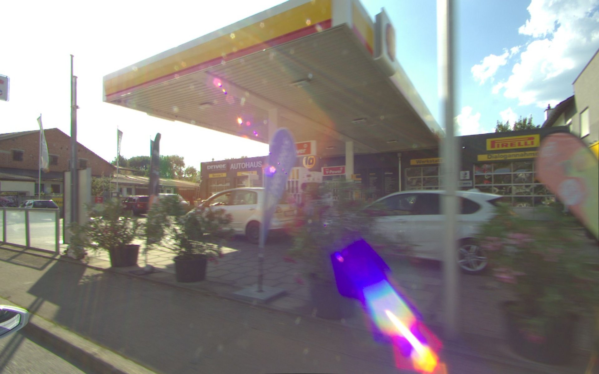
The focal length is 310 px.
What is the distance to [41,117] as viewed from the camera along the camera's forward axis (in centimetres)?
2506

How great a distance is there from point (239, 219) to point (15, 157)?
1660 inches

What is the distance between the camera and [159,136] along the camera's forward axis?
5.91 meters

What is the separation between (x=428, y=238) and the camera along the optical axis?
6.11 metres

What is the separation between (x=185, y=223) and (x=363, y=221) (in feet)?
8.75

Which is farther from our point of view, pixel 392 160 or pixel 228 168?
pixel 228 168

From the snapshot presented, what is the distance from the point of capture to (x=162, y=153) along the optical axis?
5.95m

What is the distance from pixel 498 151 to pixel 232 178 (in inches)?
854

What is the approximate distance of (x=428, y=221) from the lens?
6.13m

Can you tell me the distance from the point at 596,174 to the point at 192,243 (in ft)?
16.5

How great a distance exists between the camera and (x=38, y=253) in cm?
707

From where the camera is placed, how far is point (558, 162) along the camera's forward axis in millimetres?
3658

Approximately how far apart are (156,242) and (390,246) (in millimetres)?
4544

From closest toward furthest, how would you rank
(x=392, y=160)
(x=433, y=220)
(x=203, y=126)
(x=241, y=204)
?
(x=433, y=220) < (x=241, y=204) < (x=203, y=126) < (x=392, y=160)

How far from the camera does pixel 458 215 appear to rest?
2.75 metres

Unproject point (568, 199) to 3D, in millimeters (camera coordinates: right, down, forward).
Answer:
(3073, 75, 3507)

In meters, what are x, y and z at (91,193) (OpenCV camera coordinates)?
(-4.44, 0.02, 6.52)

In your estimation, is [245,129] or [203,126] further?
[245,129]

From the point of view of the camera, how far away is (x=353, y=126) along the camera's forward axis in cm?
1471

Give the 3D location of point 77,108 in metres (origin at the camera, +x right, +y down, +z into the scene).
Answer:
(-4.86, -1.77, 6.69)

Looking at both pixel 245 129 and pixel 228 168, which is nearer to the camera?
pixel 245 129

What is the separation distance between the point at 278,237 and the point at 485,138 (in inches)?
622

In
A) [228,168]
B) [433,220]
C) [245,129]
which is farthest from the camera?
[228,168]
